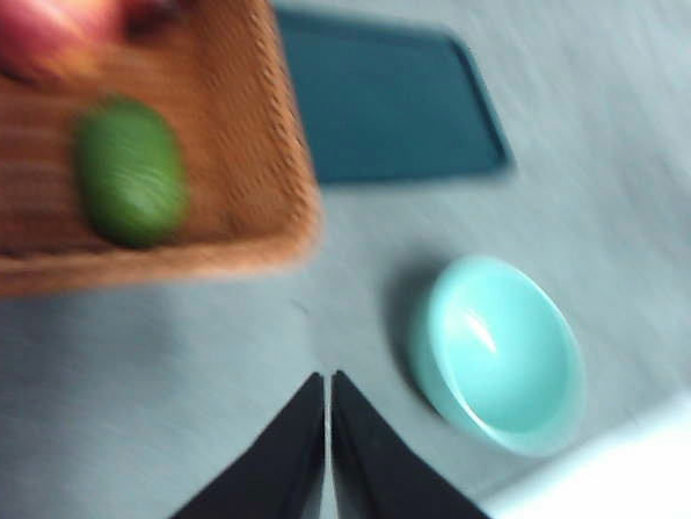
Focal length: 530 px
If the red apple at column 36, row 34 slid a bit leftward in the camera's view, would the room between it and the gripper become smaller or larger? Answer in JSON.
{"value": "larger"}
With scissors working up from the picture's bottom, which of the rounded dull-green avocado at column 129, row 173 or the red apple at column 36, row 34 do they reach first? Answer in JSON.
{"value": "the rounded dull-green avocado"}
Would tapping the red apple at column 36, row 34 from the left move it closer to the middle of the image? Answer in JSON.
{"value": "yes"}
